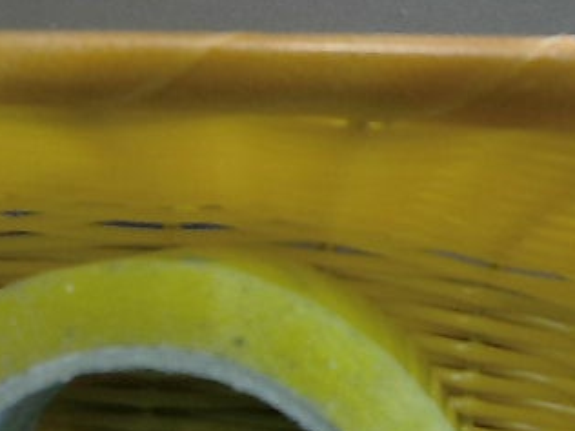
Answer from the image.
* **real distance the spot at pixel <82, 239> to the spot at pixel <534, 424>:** 3.8 inches.
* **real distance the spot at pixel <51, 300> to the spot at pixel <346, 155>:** 1.9 inches.
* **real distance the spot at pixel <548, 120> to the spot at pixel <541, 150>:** 0.3 inches.
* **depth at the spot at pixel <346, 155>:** 5.0 inches.
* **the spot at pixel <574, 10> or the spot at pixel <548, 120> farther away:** The spot at pixel <574, 10>.
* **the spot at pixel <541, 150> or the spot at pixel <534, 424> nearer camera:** The spot at pixel <541, 150>.
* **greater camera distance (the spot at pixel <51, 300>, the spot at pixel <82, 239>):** The spot at pixel <82, 239>.
